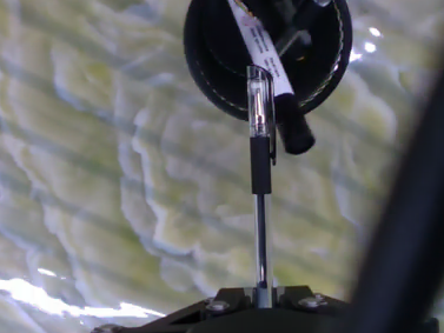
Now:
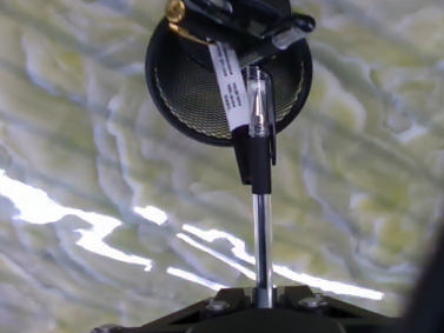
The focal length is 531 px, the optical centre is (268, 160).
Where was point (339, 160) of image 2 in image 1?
[371, 174]
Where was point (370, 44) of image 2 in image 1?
[395, 45]
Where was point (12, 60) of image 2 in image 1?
[39, 74]
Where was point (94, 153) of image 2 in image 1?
[118, 174]
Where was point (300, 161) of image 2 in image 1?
[331, 176]
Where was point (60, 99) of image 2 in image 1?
[86, 115]
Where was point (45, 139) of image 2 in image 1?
[67, 160]
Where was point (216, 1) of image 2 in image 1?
out of view
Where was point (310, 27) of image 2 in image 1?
out of view
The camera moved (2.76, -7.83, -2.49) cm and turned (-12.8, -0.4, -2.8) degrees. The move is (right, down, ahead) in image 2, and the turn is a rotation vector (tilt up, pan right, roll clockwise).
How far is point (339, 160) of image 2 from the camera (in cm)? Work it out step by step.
In image 1: (371, 174)
Lens distortion: small
Corrected for the turn = (371, 174) rotated by (12.8, 0.4, 2.8) degrees = (379, 59)
Shift in y = 59 - 160 = -101 px
Pixels from centre = 59 - 160 = -101 px
Depth = (focal length × move down - pixels from centre × move ahead) / shift = (531 × (-7.83) - (-101) × (-2.49)) / (-101) = (-4157.73 - 251.49) / (-101) = -4409.22 / (-101) = 43.7 cm
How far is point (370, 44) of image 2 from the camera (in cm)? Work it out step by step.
In image 1: (395, 45)
Lens distortion: small
Corrected for the turn = (395, 45) rotated by (12.8, 0.4, 2.8) degrees = (418, -81)
Shift in y = -81 - 44 = -125 px
Pixels from centre = -81 - 160 = -241 px
Depth = (focal length × move down - pixels from centre × move ahead) / shift = (531 × (-7.83) - (-241) × (-2.49)) / (-125) = (-4157.73 - 600.09) / (-125) = -4757.82 / (-125) = 38.1 cm
